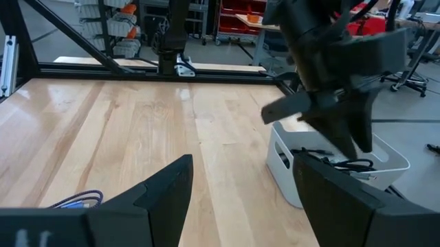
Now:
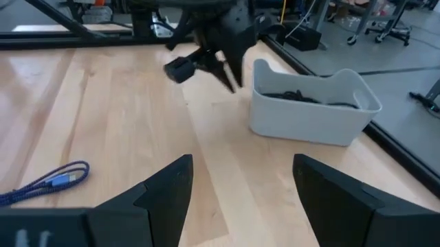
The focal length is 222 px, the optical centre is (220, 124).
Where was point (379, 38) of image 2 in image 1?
[395, 87]
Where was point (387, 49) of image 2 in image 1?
[403, 99]
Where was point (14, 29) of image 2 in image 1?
[55, 60]
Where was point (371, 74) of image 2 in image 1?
[386, 122]
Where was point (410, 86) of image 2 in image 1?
[427, 137]
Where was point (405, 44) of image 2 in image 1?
[422, 95]
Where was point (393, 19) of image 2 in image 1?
[408, 70]
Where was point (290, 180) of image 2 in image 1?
[293, 232]
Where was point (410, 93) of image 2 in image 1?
[427, 145]
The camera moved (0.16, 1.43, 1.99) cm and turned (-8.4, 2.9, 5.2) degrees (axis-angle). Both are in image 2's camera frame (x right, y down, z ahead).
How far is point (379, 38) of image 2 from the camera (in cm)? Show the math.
Same point in image 1: (395, 87)
Lens distortion: small
With the camera's turn undone = (395, 87) rotated by (8.4, -2.9, -5.2) degrees = (379, 39)
Disparity in y = 39 - 38 = 1 px, too small to triangulate
Depth ≈ 313.6 cm
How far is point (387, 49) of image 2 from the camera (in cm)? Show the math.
Same point in image 1: (403, 99)
Lens distortion: small
With the camera's turn undone = (403, 99) rotated by (8.4, -2.9, -5.2) degrees = (386, 51)
Disparity in y = 51 - 49 = 2 px, too small to triangulate
Depth ≈ 297.4 cm
